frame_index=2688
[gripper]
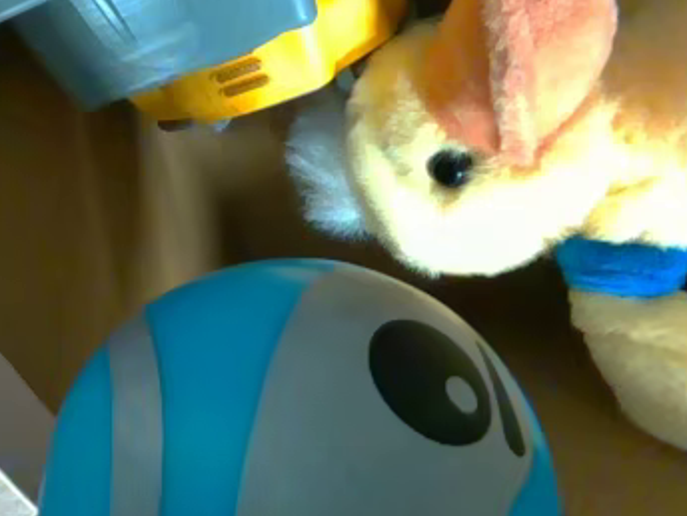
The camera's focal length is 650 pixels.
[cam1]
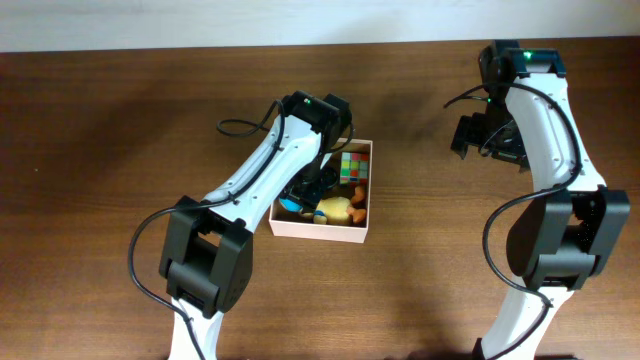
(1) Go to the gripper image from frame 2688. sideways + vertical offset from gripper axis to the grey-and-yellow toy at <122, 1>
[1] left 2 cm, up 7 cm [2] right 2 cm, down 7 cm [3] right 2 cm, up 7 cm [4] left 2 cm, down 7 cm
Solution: 1
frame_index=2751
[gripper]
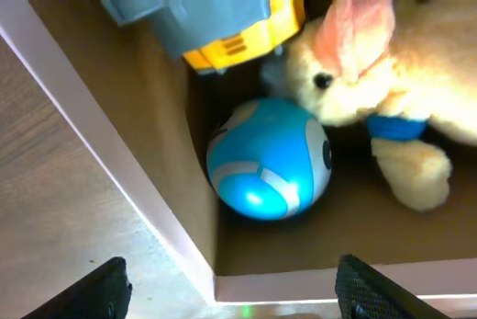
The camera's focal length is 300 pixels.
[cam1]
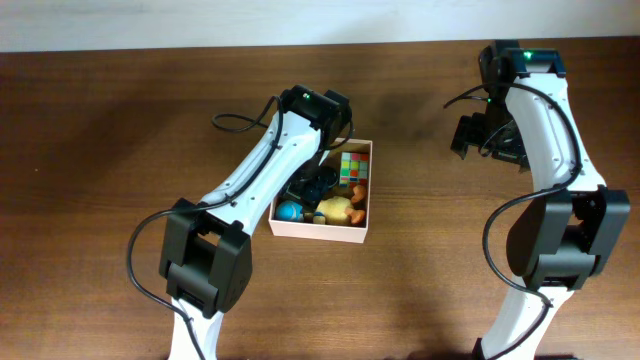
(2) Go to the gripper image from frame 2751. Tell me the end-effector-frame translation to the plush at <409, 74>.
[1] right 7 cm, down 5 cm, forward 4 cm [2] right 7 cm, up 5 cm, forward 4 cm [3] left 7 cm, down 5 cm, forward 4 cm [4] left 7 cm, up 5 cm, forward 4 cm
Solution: 2
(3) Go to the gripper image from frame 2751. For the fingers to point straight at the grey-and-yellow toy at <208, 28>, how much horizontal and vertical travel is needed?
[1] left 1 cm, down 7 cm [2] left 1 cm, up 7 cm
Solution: 2
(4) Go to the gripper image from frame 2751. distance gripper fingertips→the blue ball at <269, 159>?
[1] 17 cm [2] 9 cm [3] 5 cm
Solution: 3
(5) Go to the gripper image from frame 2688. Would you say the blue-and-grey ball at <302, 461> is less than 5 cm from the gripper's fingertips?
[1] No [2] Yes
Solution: 2
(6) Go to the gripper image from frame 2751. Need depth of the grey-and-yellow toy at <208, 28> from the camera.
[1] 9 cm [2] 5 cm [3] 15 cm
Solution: 1
